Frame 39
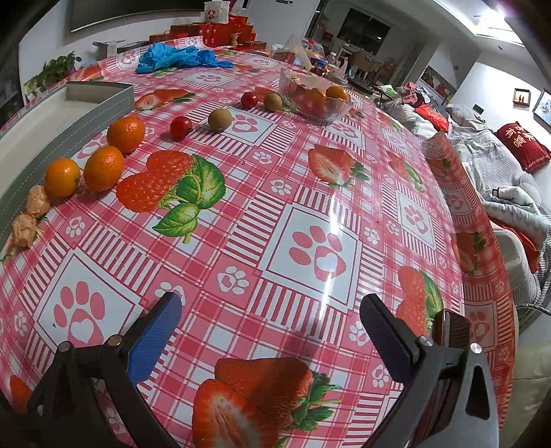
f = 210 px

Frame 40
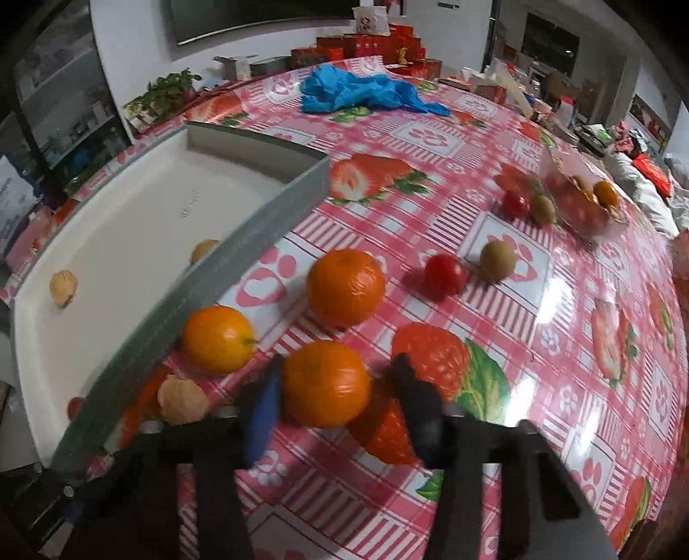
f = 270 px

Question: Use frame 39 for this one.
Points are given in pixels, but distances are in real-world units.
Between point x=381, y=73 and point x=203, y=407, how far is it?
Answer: ~231.7 inches

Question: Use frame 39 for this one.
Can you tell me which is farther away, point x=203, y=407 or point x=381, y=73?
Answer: point x=381, y=73

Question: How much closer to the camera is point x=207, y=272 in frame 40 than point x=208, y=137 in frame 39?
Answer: 2.8 inches

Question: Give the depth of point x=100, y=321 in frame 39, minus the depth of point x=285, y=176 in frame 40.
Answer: -4.2 inches

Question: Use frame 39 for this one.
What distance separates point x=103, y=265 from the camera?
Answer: ~4.1 inches

